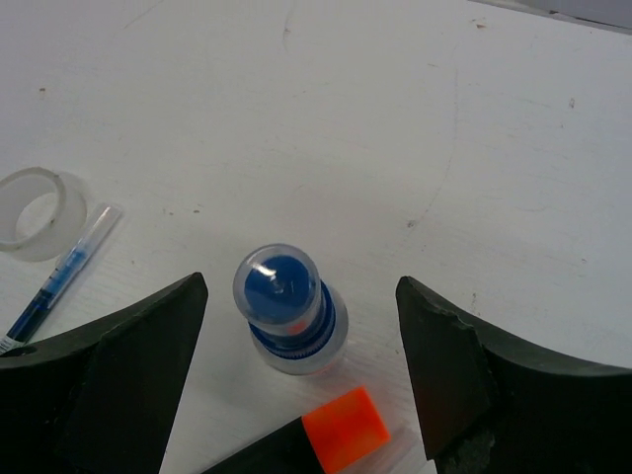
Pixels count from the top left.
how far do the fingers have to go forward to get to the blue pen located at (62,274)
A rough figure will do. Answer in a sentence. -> I'd say 0.04 metres.
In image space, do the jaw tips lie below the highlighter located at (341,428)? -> No.
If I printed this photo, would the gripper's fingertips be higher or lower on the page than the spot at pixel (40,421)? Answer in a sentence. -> The gripper's fingertips are higher in the photo.
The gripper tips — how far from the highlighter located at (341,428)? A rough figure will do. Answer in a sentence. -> The gap is 0.07 metres.
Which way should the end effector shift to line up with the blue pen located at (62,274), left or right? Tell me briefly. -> The blue pen located at (62,274)? left.
